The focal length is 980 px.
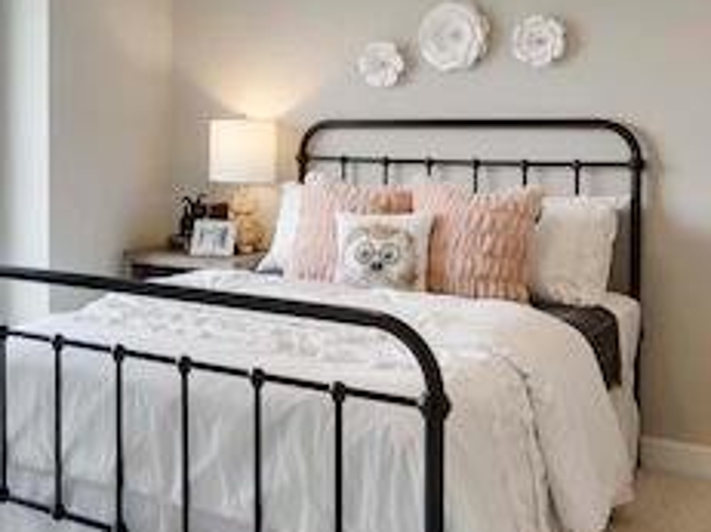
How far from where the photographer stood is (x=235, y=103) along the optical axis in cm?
468

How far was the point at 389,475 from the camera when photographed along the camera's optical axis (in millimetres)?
2147

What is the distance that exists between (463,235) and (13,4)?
7.16 ft

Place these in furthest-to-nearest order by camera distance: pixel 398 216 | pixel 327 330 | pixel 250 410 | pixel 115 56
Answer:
1. pixel 115 56
2. pixel 398 216
3. pixel 327 330
4. pixel 250 410

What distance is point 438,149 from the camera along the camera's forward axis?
4272mm

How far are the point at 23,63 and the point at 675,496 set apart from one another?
3033 millimetres

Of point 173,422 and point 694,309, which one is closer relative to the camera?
point 173,422

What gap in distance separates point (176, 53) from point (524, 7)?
173 centimetres

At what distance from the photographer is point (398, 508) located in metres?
2.13

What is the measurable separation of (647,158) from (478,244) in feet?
2.83

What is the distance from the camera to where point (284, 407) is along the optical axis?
7.39 feet

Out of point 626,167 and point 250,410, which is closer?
point 250,410

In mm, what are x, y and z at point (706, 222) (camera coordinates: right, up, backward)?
(1241, 178, -3892)

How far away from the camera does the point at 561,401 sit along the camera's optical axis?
2745 mm

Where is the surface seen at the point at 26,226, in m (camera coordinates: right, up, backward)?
(-1.45, 0.17, -4.15)

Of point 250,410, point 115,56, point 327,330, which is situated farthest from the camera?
point 115,56

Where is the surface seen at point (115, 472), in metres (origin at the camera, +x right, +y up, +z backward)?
(-0.60, -0.51, -2.44)

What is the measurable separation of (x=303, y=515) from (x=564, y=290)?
5.54ft

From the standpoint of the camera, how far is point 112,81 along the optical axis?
173 inches

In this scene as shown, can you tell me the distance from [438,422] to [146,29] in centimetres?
321

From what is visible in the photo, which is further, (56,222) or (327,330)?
(56,222)

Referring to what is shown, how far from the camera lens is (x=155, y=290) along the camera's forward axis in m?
2.43

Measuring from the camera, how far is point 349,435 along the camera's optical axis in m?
2.19
